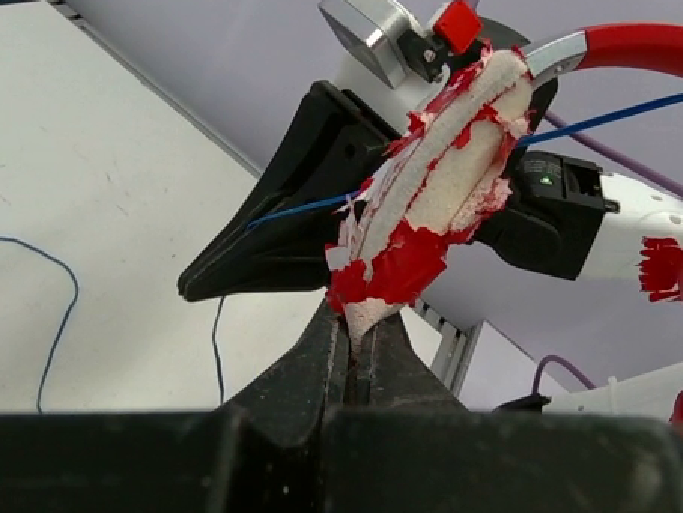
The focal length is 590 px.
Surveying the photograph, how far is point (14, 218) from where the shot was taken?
21.22 inches

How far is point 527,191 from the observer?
1.151 feet

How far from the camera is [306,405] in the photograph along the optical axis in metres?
0.08

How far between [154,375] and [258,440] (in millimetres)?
507

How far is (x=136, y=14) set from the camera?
797 mm

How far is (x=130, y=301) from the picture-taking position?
549mm

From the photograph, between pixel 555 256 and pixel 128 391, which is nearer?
pixel 555 256

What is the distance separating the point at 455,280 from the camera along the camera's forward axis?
818 mm

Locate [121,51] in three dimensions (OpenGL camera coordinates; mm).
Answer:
(-297, 277, -815)

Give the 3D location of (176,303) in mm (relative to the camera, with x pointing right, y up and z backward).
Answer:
(-155, -44, -575)

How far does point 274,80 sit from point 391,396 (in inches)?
28.83

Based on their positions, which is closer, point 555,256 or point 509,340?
point 555,256

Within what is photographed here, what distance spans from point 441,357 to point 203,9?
0.54 meters

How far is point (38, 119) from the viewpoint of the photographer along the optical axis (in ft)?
2.05

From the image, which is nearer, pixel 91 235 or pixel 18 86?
pixel 91 235

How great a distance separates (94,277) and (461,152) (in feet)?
1.61

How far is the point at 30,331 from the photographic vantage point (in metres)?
0.48

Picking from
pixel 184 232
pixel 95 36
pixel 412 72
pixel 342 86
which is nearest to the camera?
pixel 412 72

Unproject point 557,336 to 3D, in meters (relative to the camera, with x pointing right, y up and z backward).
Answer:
(0.301, -0.111, -0.803)

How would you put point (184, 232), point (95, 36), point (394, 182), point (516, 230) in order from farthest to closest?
point (95, 36) > point (184, 232) > point (516, 230) > point (394, 182)

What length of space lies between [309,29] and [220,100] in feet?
0.55

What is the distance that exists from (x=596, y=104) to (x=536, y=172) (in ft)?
1.08

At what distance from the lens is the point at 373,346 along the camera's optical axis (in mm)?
108
